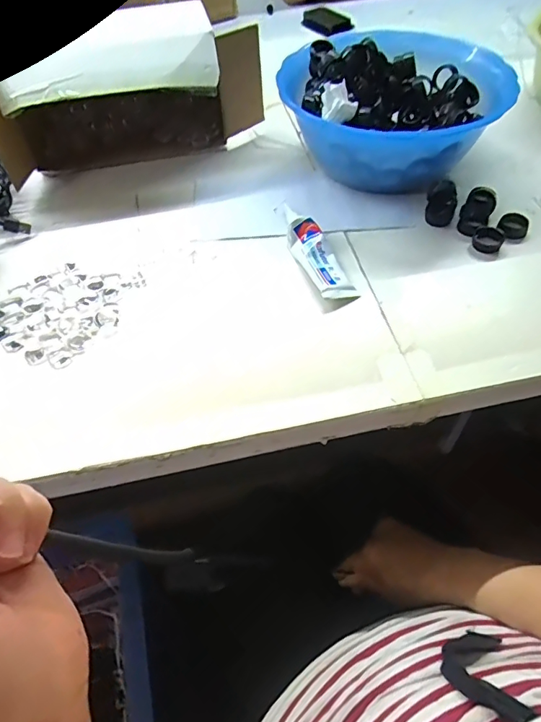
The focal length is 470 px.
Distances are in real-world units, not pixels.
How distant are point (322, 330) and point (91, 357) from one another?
0.673 feet

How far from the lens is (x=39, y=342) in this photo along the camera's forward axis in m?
0.420

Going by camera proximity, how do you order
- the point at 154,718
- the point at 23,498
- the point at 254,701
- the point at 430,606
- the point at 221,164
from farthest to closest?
1. the point at 254,701
2. the point at 221,164
3. the point at 154,718
4. the point at 430,606
5. the point at 23,498

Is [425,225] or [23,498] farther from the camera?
[425,225]

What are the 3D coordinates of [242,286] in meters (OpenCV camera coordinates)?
(-0.028, -0.073, 0.461)

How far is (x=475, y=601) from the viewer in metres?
0.400

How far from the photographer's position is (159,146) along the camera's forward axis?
616 mm

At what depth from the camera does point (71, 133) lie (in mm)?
633

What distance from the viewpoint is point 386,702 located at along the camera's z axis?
0.303 m

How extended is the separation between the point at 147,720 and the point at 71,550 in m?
0.215

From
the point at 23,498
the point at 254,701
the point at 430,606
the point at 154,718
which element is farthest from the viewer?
the point at 254,701

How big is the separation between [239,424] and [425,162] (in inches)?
13.19

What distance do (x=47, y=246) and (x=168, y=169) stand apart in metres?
0.181

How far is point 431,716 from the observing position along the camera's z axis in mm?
274

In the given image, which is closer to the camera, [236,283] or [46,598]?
[46,598]

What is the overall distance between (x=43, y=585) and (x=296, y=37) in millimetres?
915

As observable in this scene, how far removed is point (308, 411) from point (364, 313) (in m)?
0.105

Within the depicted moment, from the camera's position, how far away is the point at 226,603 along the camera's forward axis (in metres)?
0.731

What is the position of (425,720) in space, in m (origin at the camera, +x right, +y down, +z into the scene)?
(0.089, 0.207, 0.273)

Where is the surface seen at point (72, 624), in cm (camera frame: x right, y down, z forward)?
(-8.2, 10.9, 19.6)

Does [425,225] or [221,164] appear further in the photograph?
[221,164]

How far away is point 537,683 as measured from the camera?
28.0cm

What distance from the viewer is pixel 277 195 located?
21.13 inches
